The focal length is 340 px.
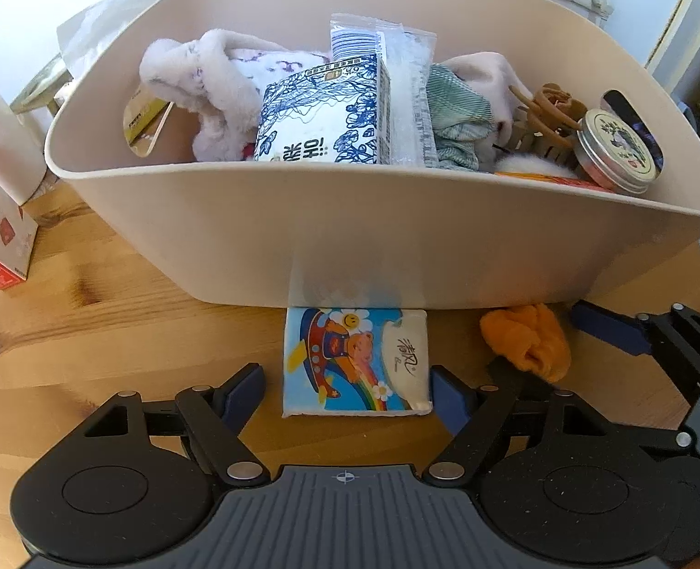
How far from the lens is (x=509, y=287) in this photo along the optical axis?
13.0cm

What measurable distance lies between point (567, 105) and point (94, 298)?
30.6 cm

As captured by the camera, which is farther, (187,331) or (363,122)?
(187,331)

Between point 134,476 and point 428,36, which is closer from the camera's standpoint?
point 134,476

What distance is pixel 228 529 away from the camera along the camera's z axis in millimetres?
43

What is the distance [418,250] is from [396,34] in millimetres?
118

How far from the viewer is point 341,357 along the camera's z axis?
0.151 meters

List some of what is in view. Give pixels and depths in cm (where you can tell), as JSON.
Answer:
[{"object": "brown hair clip", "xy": [549, 108], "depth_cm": 14.3}, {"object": "blue-and-white printed pack", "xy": [320, 122]}, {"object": "red carton", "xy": [3, 246]}, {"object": "tissue pack", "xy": [354, 360], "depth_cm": 15.0}, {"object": "wooden tabletop", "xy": [118, 328], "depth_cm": 16.5}, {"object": "beige basket", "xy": [347, 237]}]

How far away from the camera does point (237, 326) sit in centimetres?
16.6

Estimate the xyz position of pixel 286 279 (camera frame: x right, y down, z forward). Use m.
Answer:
(-0.023, -0.002, 0.124)

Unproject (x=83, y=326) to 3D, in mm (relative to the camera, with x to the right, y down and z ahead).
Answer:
(-167, 25, 164)

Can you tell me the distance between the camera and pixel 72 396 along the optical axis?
0.148m

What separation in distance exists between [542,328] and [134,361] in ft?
0.707

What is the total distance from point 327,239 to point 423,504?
7.0 centimetres

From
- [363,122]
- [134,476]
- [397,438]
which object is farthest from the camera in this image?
[397,438]

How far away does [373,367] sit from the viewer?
0.150 metres

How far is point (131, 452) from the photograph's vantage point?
5.8 cm

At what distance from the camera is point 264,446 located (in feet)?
0.477
